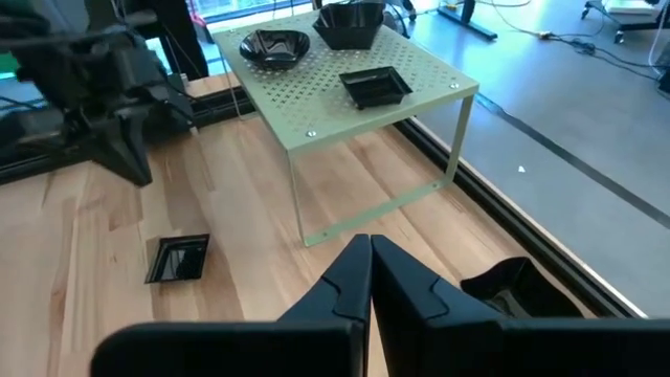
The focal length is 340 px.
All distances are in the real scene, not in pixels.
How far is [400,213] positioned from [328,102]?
17.4 cm

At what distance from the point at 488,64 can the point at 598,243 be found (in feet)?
5.254

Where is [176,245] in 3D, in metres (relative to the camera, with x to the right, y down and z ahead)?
(-0.204, 0.068, 0.416)

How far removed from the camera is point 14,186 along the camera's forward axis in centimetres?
50.7

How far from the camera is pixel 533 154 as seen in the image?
1.818m

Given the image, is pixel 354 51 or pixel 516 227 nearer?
pixel 516 227

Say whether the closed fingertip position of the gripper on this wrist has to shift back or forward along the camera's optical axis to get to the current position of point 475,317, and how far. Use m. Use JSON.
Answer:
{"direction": "back", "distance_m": 0.052}

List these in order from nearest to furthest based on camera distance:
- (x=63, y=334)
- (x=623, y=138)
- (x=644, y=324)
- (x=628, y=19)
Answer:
(x=644, y=324) → (x=63, y=334) → (x=623, y=138) → (x=628, y=19)

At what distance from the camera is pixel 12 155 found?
52.4 cm

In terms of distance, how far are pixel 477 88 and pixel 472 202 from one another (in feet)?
0.492

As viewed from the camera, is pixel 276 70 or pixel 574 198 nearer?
pixel 276 70

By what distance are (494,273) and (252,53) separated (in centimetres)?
36.5

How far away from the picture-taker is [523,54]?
2.600 metres

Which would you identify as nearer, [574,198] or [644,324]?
[644,324]

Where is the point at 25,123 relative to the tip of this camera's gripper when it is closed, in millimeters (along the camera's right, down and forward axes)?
(-259, -71, 155)

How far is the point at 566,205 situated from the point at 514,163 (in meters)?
0.328

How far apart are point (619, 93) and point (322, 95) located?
2635 millimetres

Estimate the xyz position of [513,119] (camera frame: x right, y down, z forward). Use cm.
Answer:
(103.6, -42.6, 204.1)

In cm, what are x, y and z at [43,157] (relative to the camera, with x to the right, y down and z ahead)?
(-46.3, -5.1, 52.2)

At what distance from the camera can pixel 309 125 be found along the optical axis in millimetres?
328

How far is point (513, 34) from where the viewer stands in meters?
2.865

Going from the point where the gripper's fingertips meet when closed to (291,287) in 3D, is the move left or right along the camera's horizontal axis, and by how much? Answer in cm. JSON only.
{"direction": "left", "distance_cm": 6.6}

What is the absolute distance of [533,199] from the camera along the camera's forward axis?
1.601 metres

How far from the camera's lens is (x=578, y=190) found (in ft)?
5.364

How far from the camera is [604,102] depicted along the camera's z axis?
6.999 ft

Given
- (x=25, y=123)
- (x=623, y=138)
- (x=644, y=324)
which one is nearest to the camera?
(x=644, y=324)

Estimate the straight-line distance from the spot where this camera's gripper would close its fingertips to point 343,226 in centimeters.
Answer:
32.3
